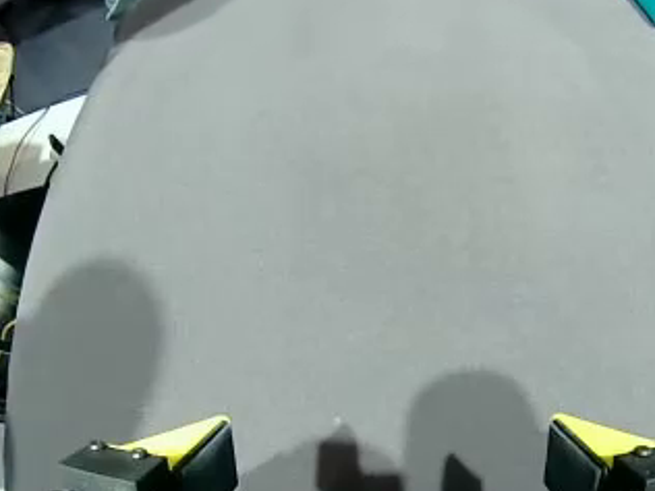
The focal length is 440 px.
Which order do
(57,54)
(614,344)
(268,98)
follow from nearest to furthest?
(614,344) < (268,98) < (57,54)

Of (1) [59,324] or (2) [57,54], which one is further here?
(2) [57,54]

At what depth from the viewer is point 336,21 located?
1.255ft

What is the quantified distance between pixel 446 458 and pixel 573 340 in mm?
100

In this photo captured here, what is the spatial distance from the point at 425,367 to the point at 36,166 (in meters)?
0.792

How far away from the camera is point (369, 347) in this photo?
9.40 inches

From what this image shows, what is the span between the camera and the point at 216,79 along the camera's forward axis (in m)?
0.364

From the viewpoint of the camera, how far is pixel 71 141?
0.364m

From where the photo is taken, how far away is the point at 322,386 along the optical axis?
0.232 m

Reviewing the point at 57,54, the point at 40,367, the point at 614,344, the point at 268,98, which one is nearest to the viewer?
the point at 614,344

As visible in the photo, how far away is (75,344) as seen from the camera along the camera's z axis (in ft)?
0.872

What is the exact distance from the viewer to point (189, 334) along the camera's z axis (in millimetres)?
258

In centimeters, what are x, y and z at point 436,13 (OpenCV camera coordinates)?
(9.7, -22.6, 37.4)

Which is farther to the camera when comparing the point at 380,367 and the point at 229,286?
the point at 229,286

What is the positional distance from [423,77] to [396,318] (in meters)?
0.201

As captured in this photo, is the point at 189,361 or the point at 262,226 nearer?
the point at 189,361

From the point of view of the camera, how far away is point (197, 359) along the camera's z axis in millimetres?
249

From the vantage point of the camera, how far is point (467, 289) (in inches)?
9.66

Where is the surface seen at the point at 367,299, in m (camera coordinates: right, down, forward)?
(0.023, 0.031, 0.252)

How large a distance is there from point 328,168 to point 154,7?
367 millimetres

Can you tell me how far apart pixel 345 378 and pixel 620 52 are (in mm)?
391

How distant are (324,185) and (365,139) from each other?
0.047m

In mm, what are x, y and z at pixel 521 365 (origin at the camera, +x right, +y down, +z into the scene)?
(106, 67, 220)
